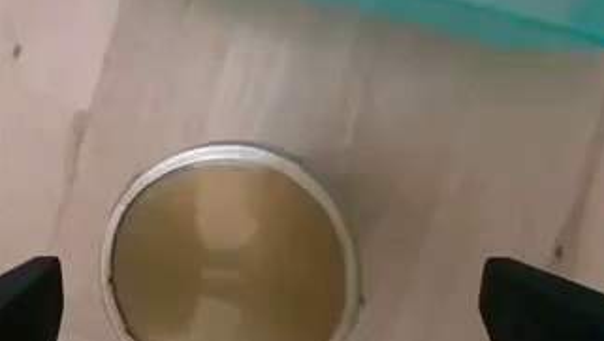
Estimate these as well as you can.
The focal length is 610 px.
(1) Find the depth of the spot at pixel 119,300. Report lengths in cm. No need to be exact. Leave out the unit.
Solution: 13
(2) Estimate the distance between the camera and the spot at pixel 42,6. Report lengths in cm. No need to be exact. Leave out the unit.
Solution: 24
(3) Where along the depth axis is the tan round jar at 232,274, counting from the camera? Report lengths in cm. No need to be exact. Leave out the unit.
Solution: 13
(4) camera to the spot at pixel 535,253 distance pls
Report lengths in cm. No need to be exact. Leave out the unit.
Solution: 24
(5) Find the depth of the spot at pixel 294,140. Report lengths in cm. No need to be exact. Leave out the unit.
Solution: 24
